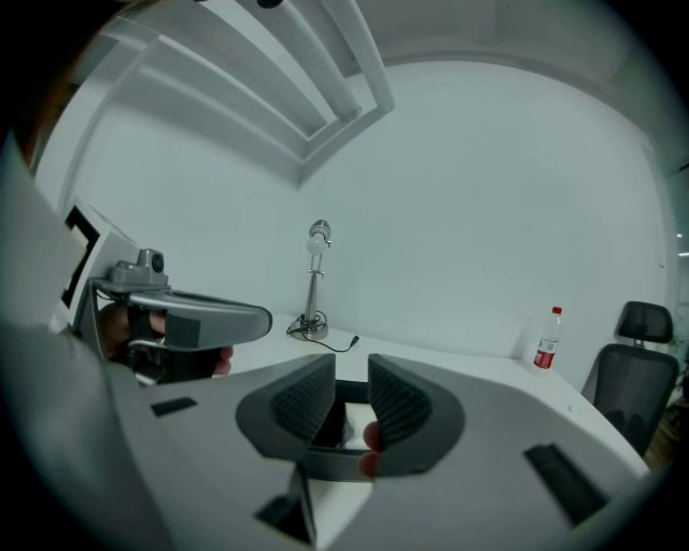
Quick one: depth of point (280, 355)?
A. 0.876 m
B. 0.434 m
B. 0.434 m
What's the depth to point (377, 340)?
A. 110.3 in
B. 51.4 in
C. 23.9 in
C. 23.9 in
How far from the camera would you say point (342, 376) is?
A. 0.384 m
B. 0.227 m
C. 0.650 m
A. 0.384 m
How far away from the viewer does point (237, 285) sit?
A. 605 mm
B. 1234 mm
A. 605 mm
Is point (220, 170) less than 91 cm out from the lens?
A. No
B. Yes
B. Yes
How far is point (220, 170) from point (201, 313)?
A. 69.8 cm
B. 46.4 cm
A. 69.8 cm
